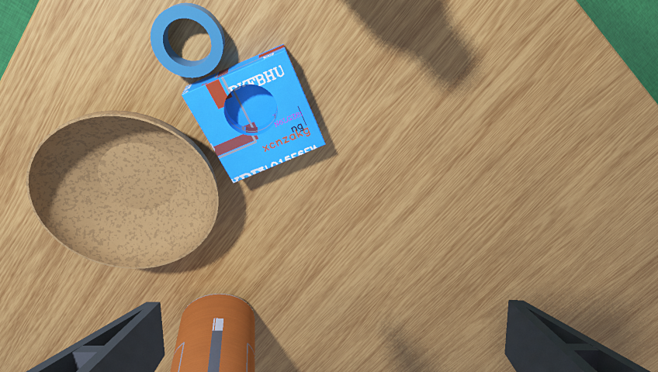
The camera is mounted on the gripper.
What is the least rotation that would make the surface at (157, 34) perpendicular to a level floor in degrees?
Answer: 90
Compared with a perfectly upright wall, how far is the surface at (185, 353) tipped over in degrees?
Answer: 0
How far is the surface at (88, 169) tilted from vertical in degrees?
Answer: 67
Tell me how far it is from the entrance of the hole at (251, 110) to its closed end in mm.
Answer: 17
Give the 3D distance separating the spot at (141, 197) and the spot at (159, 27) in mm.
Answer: 145
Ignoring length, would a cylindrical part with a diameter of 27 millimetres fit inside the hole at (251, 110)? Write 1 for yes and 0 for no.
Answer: 1
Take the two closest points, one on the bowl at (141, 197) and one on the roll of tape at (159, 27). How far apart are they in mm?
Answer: 35
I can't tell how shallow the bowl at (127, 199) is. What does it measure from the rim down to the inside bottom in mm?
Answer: 36
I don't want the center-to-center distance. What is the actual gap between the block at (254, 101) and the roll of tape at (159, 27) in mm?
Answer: 5
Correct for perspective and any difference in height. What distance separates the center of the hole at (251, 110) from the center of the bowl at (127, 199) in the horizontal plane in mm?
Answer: 114
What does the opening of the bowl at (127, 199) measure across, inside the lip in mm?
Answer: 131
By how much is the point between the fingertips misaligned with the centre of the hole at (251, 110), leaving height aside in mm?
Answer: 27
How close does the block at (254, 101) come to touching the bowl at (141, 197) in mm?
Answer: 8
